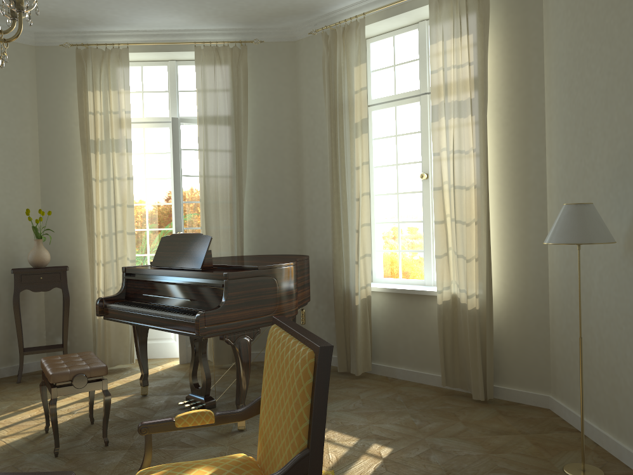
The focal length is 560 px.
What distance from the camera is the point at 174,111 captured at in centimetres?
639

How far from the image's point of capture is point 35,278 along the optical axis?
562cm

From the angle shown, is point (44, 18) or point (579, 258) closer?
point (579, 258)

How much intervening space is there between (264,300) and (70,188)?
3150 millimetres

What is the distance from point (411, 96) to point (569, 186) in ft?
6.66

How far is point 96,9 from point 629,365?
534cm

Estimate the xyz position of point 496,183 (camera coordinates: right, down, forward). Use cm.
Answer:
(147, -44, 461)

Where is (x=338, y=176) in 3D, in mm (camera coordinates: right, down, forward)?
(217, -602, 5561)

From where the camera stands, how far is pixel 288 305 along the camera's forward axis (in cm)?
439

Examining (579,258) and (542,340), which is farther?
(542,340)

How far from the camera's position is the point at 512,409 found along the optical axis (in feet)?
14.3

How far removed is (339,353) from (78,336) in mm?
2878

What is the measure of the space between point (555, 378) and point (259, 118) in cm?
388

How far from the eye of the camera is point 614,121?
339 centimetres

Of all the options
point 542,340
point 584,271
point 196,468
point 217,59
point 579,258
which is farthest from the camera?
point 217,59

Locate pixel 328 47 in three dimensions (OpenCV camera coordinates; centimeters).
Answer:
(12, -187, 555)

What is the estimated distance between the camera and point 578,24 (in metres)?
3.78

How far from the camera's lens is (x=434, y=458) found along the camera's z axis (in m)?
3.50

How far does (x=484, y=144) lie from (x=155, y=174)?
3.73 meters

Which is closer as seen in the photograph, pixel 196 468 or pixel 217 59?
pixel 196 468

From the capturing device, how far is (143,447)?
12.5 feet

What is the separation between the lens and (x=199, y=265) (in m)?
4.27

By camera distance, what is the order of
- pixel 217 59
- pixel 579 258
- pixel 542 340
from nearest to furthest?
pixel 579 258, pixel 542 340, pixel 217 59
